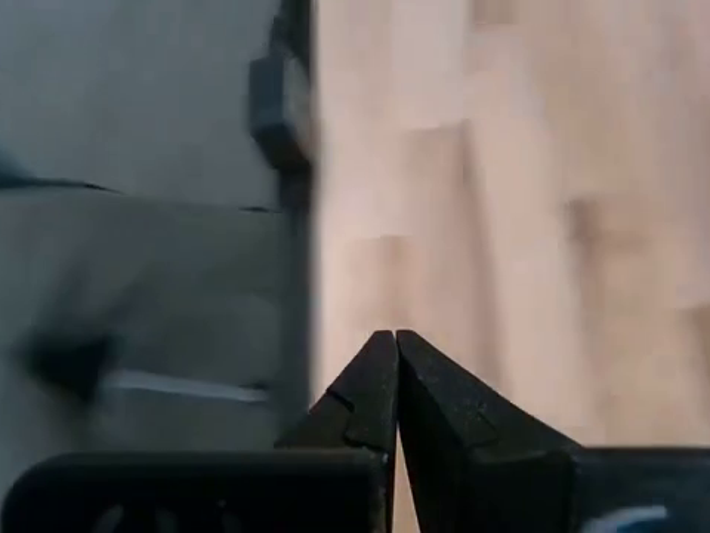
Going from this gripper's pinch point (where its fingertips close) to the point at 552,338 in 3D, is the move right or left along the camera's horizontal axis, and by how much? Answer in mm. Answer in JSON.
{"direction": "right", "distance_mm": 86}

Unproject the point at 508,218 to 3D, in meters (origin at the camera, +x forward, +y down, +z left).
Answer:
(0.260, -0.026, -0.083)

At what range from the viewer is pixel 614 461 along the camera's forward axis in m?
0.035

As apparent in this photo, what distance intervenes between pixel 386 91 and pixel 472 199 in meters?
0.094

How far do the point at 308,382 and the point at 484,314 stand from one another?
0.316ft

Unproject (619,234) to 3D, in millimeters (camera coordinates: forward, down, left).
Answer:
(246, -16, -136)

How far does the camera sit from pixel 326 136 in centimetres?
30.1

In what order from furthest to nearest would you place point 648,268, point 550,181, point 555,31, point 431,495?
point 555,31 → point 550,181 → point 648,268 → point 431,495

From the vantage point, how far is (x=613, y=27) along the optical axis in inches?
11.44

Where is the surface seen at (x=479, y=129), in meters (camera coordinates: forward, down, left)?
(0.282, -0.080, -0.074)

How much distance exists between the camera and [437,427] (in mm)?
70

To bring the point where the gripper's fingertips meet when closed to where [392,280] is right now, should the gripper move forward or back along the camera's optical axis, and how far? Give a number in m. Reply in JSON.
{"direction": "forward", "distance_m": 0.150}

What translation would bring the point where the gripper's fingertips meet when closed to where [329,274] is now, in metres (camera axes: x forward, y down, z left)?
(0.158, -0.014, 0.025)

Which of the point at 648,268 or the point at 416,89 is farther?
the point at 416,89

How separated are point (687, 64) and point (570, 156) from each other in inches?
3.52

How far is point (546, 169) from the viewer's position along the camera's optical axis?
266mm

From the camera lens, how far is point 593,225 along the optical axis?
0.250 m

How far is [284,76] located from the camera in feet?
0.827

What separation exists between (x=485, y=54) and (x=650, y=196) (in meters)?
0.131

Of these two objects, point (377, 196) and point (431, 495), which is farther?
point (377, 196)

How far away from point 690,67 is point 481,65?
116mm

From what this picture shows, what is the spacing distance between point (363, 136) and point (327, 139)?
2.2 centimetres

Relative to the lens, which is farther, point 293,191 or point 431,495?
point 293,191

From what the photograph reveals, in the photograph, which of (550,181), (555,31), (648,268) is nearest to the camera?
(648,268)

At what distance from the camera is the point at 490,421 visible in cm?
6.4

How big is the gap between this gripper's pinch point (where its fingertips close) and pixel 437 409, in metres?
0.040

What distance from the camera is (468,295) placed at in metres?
0.249
